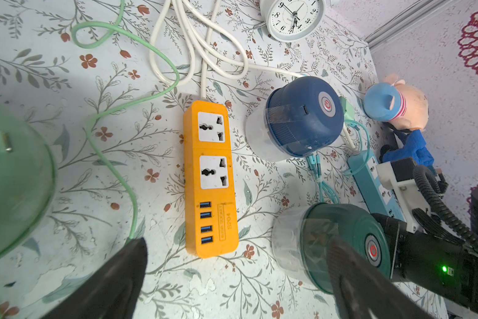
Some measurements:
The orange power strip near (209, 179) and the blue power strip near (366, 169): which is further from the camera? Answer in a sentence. The farther one is the blue power strip.
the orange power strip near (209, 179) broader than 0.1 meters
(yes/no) no
